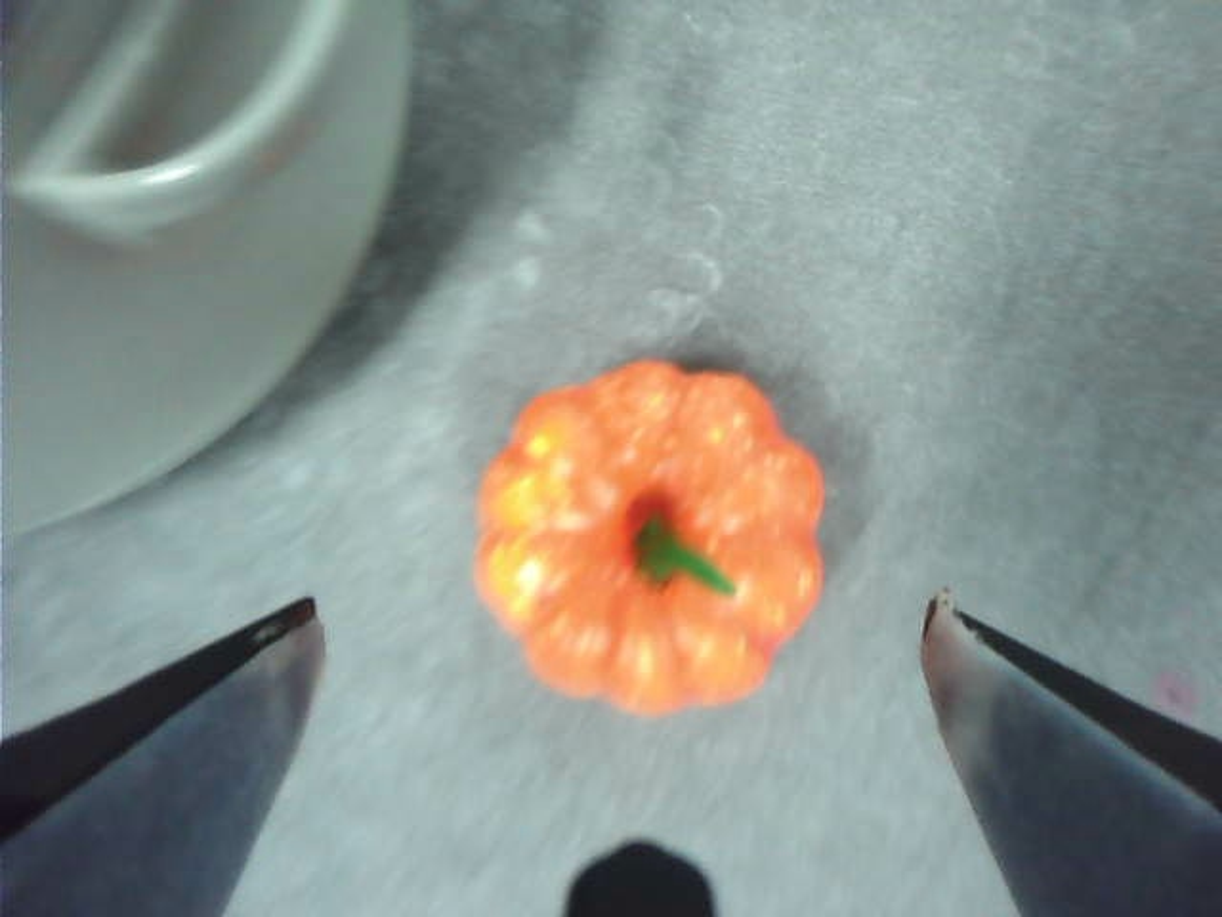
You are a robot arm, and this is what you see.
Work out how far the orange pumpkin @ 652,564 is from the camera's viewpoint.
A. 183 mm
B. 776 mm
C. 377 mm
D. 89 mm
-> A. 183 mm
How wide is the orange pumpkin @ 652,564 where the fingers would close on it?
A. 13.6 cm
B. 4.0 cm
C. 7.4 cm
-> C. 7.4 cm
